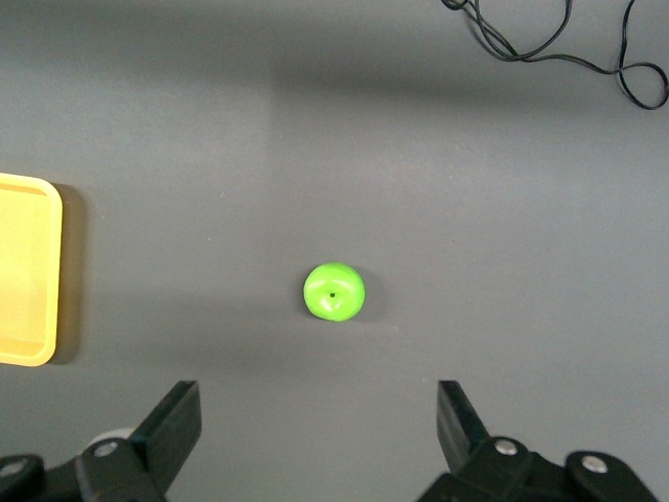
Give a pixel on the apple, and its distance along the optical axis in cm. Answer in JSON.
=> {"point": [335, 292], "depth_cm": 51.4}
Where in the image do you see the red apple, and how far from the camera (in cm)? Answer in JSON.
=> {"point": null, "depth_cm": null}
